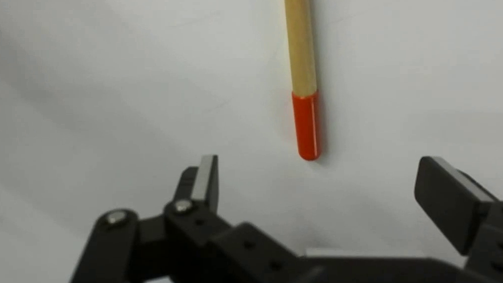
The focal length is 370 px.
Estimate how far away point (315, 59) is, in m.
0.210
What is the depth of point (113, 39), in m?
0.210
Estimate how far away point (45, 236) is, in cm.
30.9
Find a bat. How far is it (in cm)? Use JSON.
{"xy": [300, 46], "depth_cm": 19.5}
